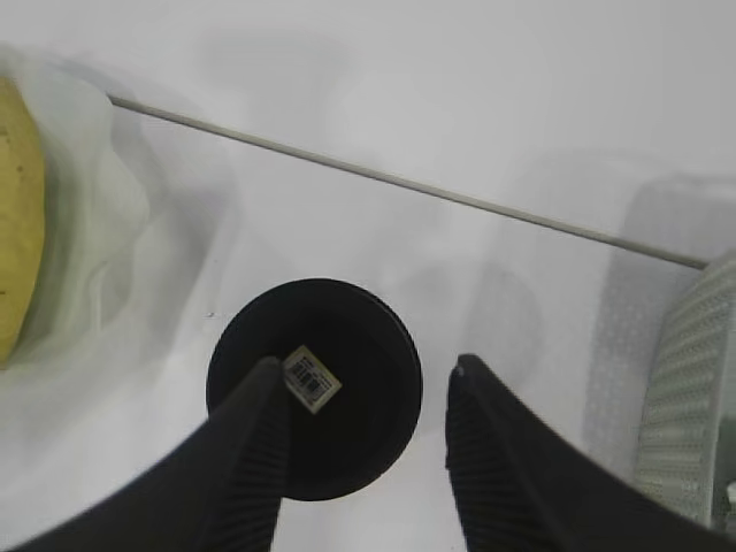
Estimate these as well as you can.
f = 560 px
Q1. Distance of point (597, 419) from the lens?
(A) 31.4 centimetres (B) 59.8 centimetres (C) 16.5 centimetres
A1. A

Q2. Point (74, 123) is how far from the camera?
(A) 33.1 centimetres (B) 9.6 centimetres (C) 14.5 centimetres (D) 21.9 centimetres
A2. A

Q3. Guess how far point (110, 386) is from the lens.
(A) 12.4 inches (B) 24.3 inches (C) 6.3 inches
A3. A

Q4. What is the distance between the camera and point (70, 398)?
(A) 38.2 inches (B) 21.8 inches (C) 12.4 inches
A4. C

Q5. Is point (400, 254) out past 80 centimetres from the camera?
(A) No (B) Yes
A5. A

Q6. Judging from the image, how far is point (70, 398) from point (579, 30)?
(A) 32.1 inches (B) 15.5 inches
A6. B

